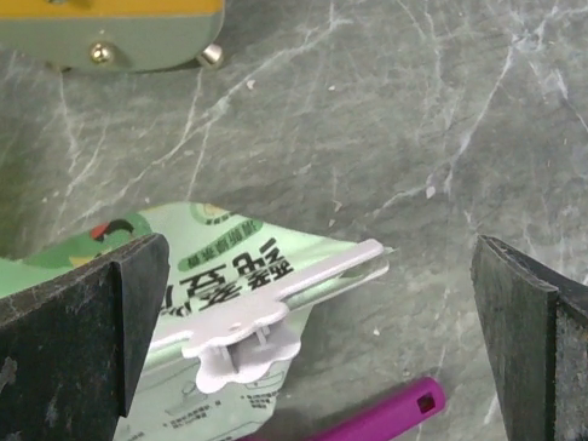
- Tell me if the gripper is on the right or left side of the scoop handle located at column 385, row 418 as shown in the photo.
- left
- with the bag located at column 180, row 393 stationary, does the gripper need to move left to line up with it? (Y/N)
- Y
